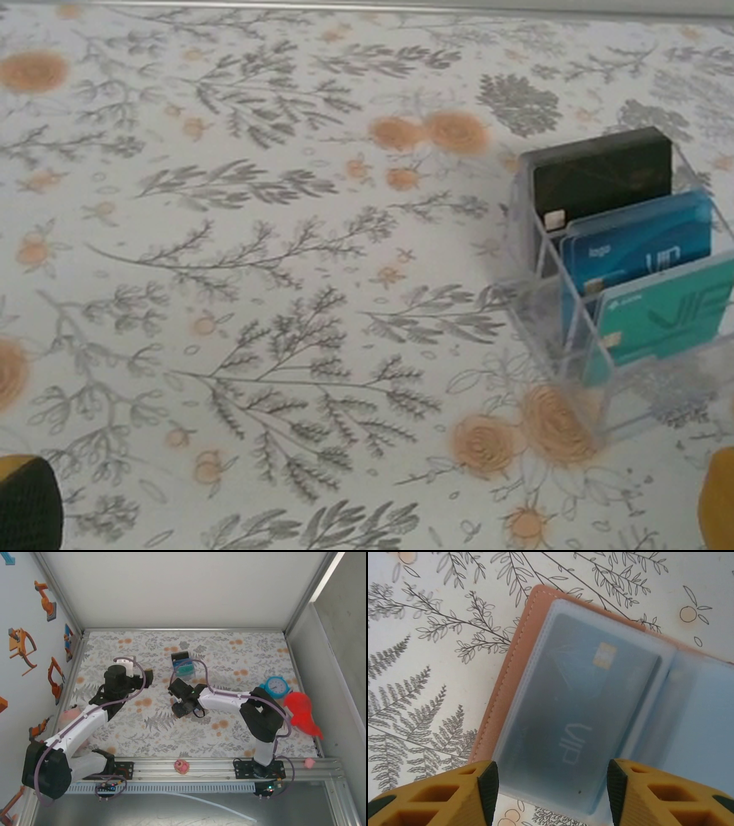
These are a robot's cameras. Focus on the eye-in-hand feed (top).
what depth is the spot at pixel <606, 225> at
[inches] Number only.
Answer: 12.1
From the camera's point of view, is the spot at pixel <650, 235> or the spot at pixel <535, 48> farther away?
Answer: spot at pixel <535, 48>
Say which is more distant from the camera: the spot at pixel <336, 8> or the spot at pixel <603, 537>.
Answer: spot at pixel <336, 8>
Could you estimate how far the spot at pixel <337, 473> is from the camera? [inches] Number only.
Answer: 11.3
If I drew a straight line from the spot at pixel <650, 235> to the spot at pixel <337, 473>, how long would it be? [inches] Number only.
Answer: 7.2
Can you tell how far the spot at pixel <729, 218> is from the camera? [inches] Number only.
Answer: 16.3
